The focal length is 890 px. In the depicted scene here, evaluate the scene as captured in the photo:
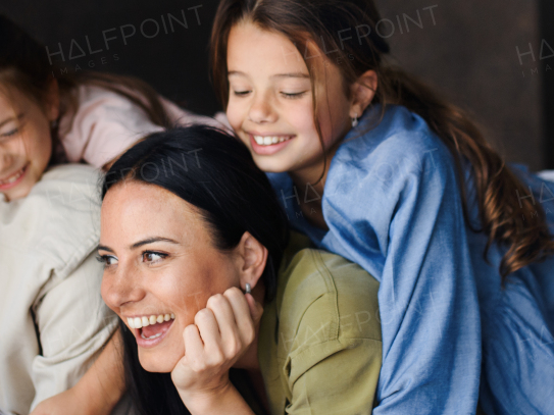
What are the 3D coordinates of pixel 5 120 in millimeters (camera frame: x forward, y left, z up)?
(1567, 479, 154)

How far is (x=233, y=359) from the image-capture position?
124 cm

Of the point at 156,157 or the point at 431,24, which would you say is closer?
the point at 156,157

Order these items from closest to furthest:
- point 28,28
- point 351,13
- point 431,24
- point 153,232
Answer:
point 153,232 < point 351,13 < point 28,28 < point 431,24

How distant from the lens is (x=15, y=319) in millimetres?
1437

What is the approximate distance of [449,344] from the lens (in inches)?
51.3

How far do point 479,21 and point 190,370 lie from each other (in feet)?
7.60

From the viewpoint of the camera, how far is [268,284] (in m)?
1.41

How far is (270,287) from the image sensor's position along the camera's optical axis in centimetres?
140

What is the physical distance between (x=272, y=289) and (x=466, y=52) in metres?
2.08

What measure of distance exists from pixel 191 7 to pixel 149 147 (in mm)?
2171

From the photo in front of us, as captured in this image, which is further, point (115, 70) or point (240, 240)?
point (115, 70)

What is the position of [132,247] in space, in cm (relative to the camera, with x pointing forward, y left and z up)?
(127, 20, -5)

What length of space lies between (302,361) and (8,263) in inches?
20.9

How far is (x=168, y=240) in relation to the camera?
1.26 m

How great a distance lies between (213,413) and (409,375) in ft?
0.92

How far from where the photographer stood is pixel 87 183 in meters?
1.54

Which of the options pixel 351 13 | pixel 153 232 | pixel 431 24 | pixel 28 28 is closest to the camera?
pixel 153 232

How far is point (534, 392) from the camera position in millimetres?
1460

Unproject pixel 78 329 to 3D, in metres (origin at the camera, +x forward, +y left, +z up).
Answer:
(1.40, 0.31, -0.19)

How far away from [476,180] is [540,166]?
1.73m

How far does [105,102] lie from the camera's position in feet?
6.02
